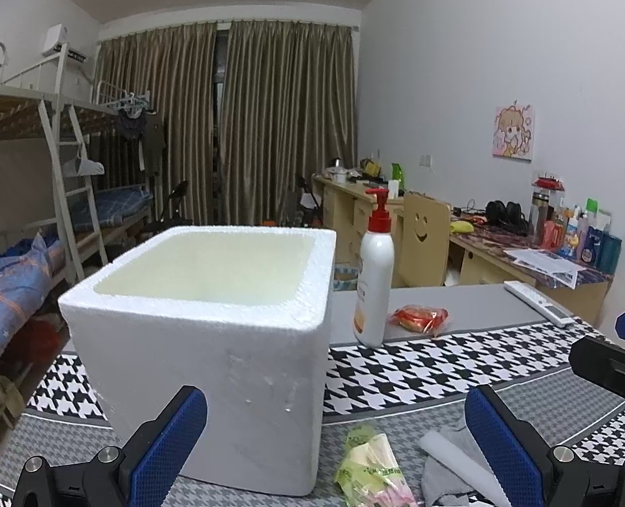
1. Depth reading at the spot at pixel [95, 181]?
3174 mm
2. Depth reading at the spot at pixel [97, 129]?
2610 mm
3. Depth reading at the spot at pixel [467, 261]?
1006 mm
